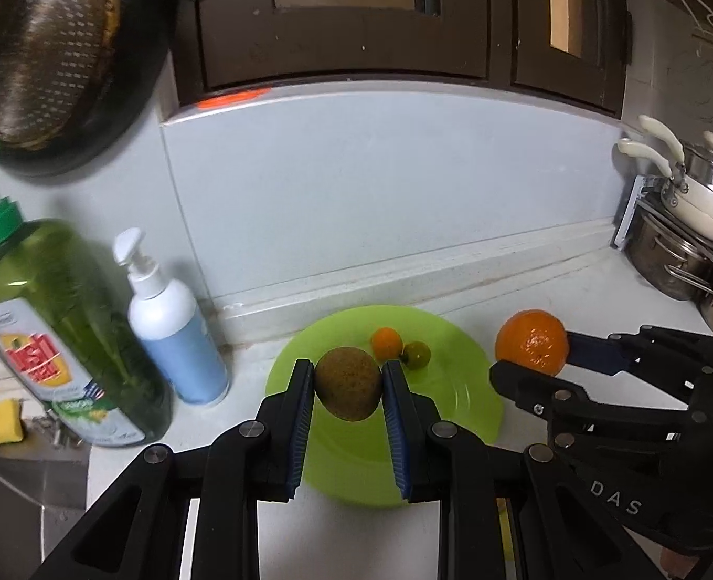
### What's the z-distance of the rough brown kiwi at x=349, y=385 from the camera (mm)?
around 108 mm

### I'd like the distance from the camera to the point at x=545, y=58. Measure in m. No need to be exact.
around 0.32 m

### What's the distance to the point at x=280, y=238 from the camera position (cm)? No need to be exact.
around 31 cm

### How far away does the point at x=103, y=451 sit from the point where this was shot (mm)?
around 227 mm

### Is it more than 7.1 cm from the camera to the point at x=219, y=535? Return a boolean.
false

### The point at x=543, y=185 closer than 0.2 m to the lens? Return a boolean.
false

